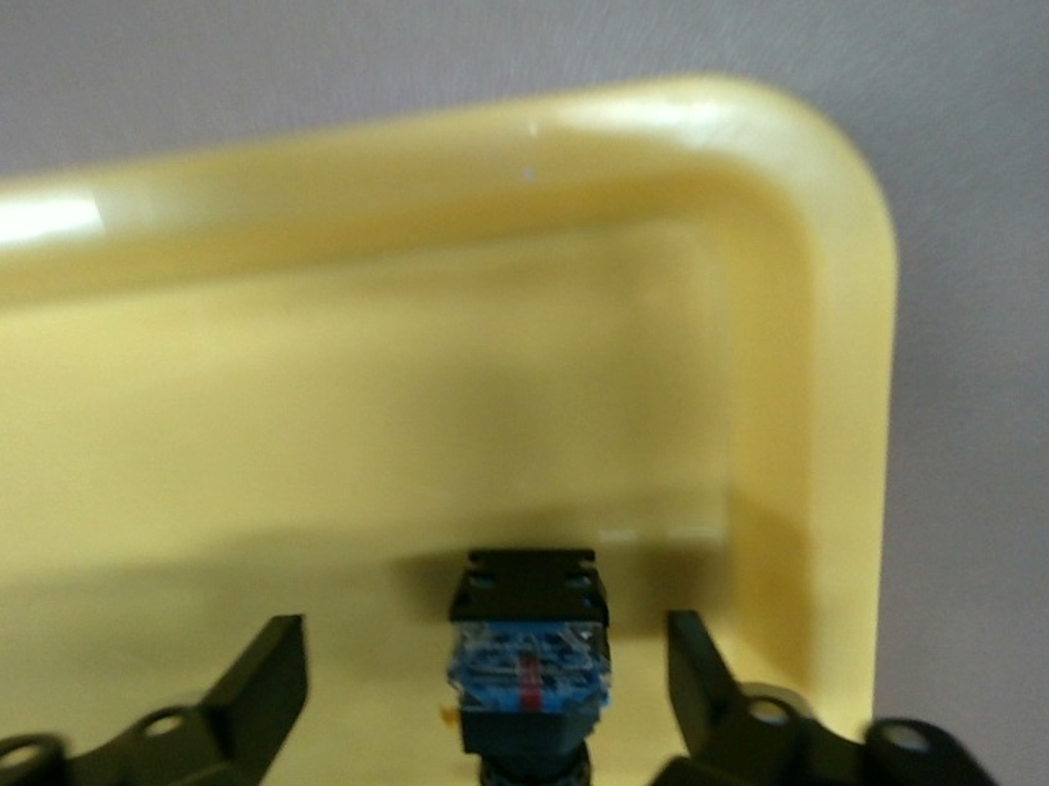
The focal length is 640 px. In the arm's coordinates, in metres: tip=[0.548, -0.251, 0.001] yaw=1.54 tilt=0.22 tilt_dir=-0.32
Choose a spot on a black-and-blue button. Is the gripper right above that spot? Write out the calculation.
Black-and-blue button: at (528, 655)
Going straight down, the gripper lands at: (486, 626)
Offset right in the picture ≈ 0.012 m
Offset up in the picture ≈ 0.007 m (measured in the arm's xy plane; from this camera angle, the point appears below the landing spot)
Picture right, in the arm's axes = (cos(yaw), sin(yaw)) = (cos(1.54), sin(1.54)) = (0.031, 1.000)
Picture up, in the arm's axes = (-sin(yaw), cos(yaw)) = (-1.000, 0.031)
Move = offset right × picture right + offset up × picture up = 0.012 × (0.031, 1.000) + 0.007 × (-1.000, 0.031) = (-0.007, 0.012) m
Target = tip + move = (0.548, -0.251) + (-0.007, 0.012) = (0.541, -0.239) m
Distance to move = √((-0.007)² + 0.012²) = 0.014 m
Lined up (within 0.02 m)? 0.014 < 0.02, so yes
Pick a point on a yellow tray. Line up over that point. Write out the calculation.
Yellow tray: at (492, 180)
Going straight down, the gripper lands at: (486, 626)
Offset right in the picture ≈ 0.006 m
Offset up in the picture ≈ 0.109 m
Picture right, in the arm's axes = (cos(yaw), sin(yaw)) = (cos(1.54), sin(1.54)) = (0.031, 1.000)
Picture up, in the arm's axes = (-sin(yaw), cos(yaw)) = (-1.000, 0.031)
Move = offset right × picture right + offset up × picture up = 0.006 × (0.031, 1.000) + 0.109 × (-1.000, 0.031) = (-0.109, 0.009) m
Target = tip + move = (0.548, -0.251) + (-0.109, 0.009) = (0.439, -0.242) m
Distance to move = √((-0.109)² + 0.009²) = 0.109 m
Lined up to begin with (within 0.02 m)? 0.109 ≥ 0.02, so no
